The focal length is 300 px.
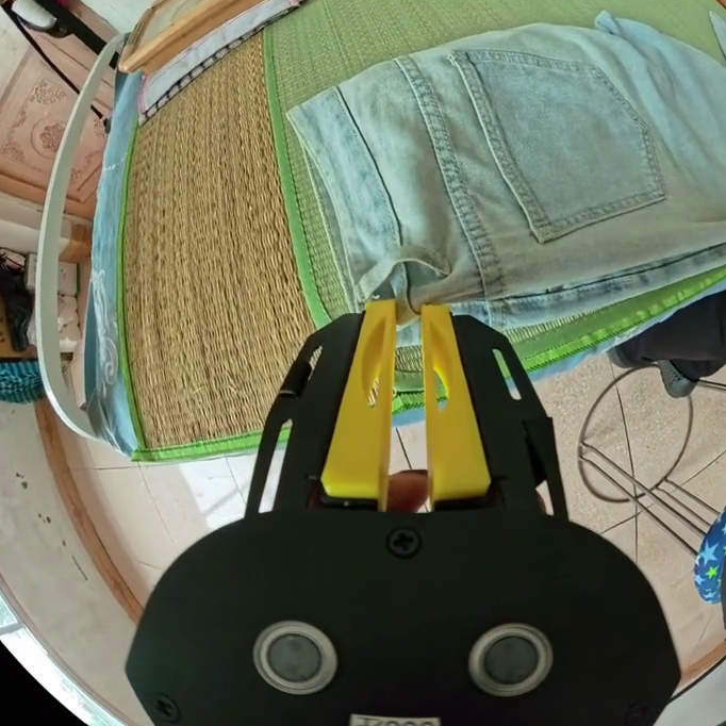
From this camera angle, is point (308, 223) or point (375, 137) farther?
point (308, 223)

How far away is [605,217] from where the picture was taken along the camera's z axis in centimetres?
24.3

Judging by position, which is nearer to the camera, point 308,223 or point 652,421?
point 308,223

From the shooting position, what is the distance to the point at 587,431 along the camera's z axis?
971mm

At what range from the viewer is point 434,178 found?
10.21 inches

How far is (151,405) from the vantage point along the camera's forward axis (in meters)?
0.430

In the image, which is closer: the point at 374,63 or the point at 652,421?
the point at 374,63

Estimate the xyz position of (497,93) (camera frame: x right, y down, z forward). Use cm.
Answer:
(14.6, -30.3, 22.6)

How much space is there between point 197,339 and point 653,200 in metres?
0.653

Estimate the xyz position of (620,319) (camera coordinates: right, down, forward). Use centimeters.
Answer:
(29.5, -4.0, 26.2)

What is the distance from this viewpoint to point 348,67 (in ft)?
1.056

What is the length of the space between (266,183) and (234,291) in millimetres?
159

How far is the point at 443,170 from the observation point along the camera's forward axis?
256 millimetres

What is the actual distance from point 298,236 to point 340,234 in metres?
0.061

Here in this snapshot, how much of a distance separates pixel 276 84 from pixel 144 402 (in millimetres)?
573

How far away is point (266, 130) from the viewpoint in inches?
14.37

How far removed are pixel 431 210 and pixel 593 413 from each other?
1.141 m

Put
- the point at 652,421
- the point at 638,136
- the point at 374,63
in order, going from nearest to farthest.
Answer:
the point at 638,136, the point at 374,63, the point at 652,421

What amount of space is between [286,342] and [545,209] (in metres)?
0.338

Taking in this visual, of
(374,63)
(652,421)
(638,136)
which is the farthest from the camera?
(652,421)

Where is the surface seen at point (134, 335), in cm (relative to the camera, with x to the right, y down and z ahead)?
(-39.9, -3.1, 44.2)

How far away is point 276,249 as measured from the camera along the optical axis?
368 millimetres

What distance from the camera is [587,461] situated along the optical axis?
985mm
